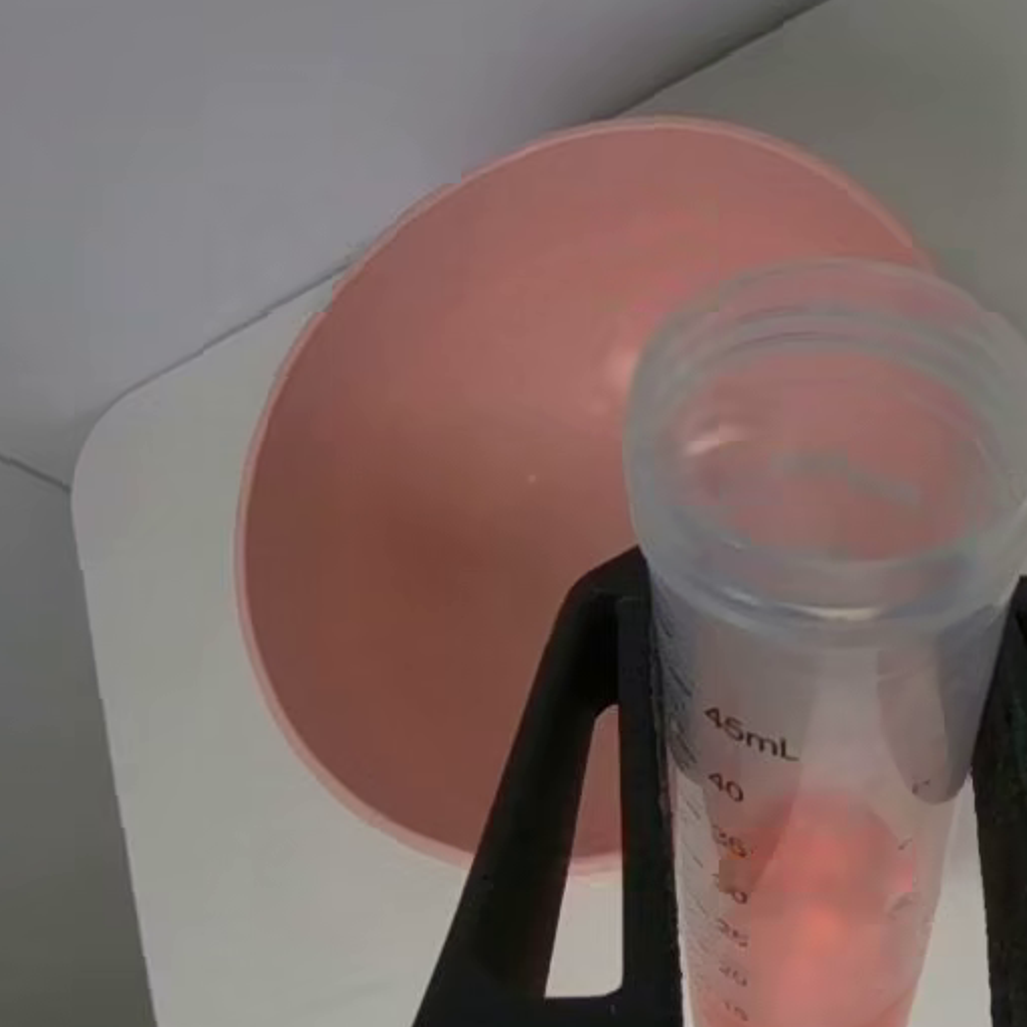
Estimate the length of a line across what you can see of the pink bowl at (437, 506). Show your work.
Actual size ≈ 14.5 cm
Edge pixels: (282, 725), (742, 129)
Size in the image = sqrt((742 - 282)^2 + (725 - 129)^2) = 753 px
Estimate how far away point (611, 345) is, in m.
0.300
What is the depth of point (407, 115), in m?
0.330
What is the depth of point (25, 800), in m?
0.562
